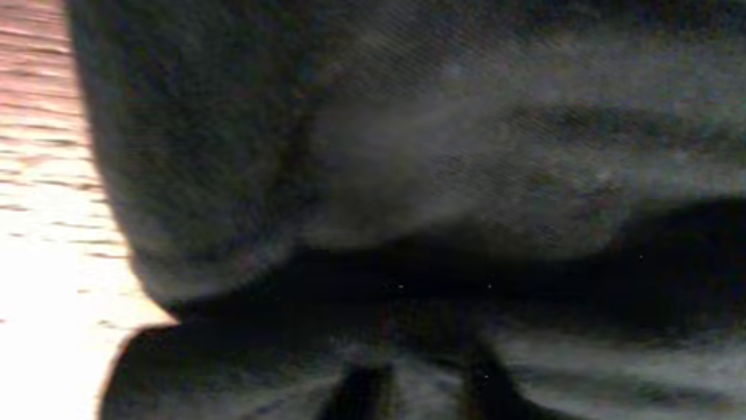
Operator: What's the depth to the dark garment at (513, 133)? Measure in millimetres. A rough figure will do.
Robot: 84 millimeters
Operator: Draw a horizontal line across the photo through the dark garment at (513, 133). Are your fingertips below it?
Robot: yes
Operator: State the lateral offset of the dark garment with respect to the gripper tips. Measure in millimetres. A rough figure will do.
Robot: 14 millimeters right
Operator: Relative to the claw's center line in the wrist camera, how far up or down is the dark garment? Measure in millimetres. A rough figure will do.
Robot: 42 millimeters up
